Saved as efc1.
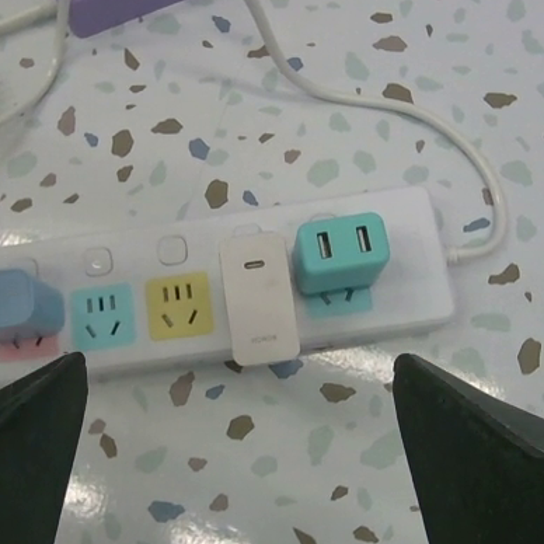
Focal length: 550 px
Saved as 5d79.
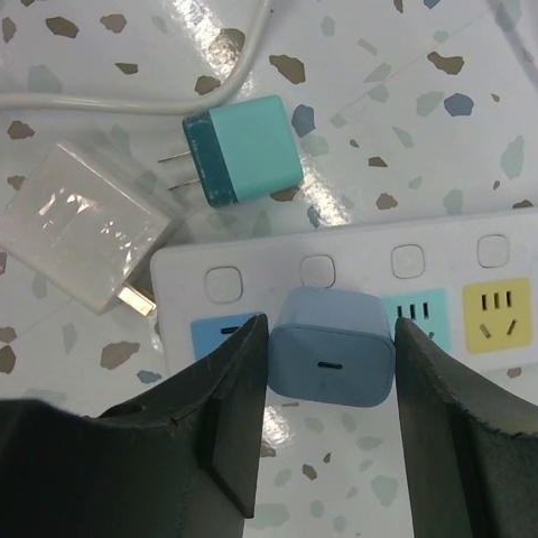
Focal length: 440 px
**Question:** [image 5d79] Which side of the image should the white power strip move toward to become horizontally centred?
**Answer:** left

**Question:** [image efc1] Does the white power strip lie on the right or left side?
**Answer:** right

